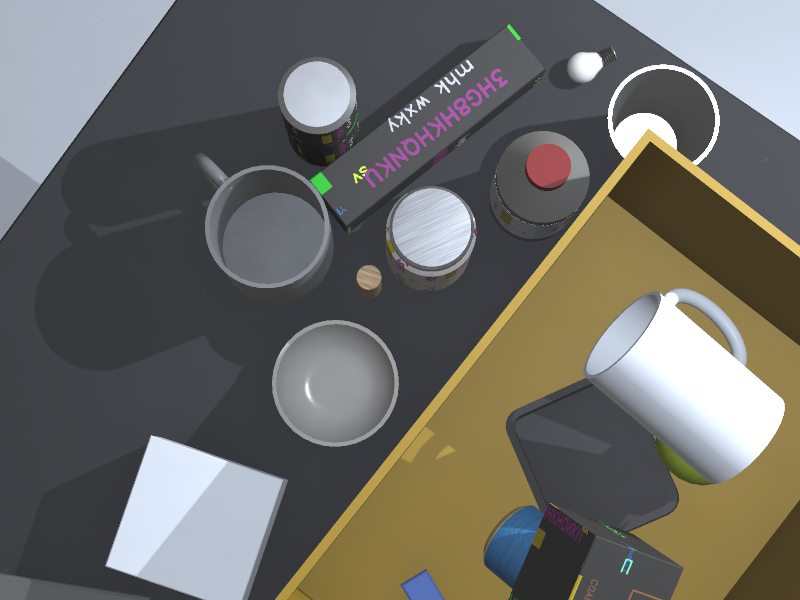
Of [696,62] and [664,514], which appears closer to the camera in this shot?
[664,514]

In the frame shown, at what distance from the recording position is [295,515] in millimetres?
1307

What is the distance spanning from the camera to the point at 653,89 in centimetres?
128.4

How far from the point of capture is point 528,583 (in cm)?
115.2

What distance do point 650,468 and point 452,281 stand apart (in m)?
0.199

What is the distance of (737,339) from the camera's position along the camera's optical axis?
3.851 ft

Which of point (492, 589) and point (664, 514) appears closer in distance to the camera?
point (664, 514)

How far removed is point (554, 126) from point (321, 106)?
21.7 cm

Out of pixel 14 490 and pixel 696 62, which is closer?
pixel 14 490

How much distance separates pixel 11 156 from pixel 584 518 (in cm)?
108.4

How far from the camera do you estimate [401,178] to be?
129.3 cm

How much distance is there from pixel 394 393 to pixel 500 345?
91 mm

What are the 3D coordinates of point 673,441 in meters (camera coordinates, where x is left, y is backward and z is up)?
(-0.172, -1.124, -0.089)

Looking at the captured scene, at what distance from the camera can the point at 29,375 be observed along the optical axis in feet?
4.318

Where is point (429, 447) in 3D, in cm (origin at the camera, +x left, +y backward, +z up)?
(-2.2, -131.0, -10.8)

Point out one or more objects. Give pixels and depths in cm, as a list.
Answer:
- bowl [335,383]: 131.3 cm
- mug [267,230]: 132.4 cm

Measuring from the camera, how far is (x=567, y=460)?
4.098ft

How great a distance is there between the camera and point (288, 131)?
125.6cm
